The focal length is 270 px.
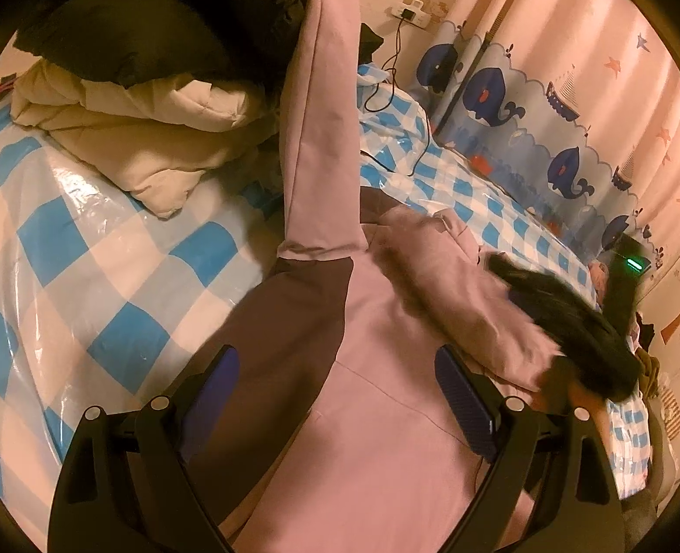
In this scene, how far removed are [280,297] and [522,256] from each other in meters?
0.68

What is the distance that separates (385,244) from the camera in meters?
0.33

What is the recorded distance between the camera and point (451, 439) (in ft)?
0.68

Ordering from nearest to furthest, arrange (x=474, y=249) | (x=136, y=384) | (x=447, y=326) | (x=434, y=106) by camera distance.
(x=136, y=384), (x=447, y=326), (x=474, y=249), (x=434, y=106)

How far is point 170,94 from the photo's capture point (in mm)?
125

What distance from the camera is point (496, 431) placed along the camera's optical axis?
0.06 m

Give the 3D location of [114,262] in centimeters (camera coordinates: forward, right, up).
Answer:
(16.7, -18.8, 1.1)

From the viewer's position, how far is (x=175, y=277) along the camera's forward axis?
7.91 inches

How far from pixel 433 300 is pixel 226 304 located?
0.20 metres

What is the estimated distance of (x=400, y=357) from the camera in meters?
0.24

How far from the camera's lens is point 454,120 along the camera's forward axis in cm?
78.2

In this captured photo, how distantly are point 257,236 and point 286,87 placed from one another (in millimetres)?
161

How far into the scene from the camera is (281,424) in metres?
0.16

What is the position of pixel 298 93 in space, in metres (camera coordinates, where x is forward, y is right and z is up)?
(0.166, -0.030, 0.136)

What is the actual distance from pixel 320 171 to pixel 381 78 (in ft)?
1.47

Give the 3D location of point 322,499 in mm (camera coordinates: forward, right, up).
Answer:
(138, -11, -154)

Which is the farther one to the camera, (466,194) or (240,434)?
(466,194)

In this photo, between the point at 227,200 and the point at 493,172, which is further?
the point at 493,172

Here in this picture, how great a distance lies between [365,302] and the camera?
0.845 feet

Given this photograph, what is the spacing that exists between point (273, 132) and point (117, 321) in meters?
0.30

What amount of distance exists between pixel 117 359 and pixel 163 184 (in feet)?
0.50

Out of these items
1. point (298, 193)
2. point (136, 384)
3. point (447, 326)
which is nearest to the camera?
point (136, 384)

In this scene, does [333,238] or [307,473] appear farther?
[333,238]
